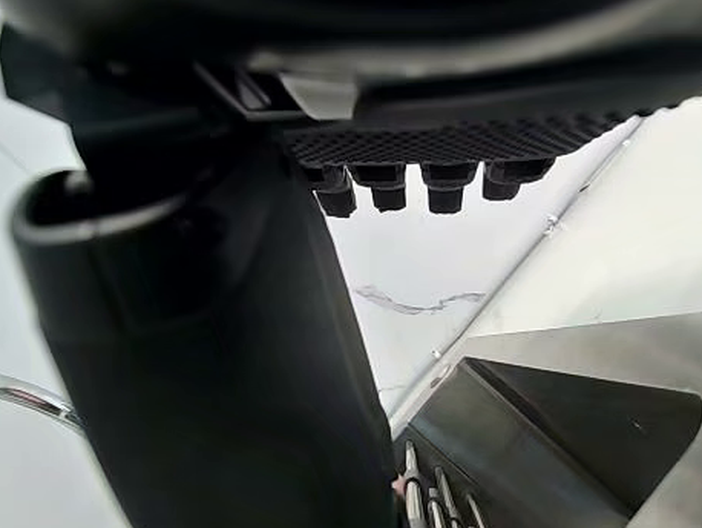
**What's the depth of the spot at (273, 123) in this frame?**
2.6 inches

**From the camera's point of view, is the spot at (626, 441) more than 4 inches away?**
yes

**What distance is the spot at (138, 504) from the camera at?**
2.3 inches

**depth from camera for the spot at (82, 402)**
2.1 inches

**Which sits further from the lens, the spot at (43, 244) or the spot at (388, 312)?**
the spot at (388, 312)

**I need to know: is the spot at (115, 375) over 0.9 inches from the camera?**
yes

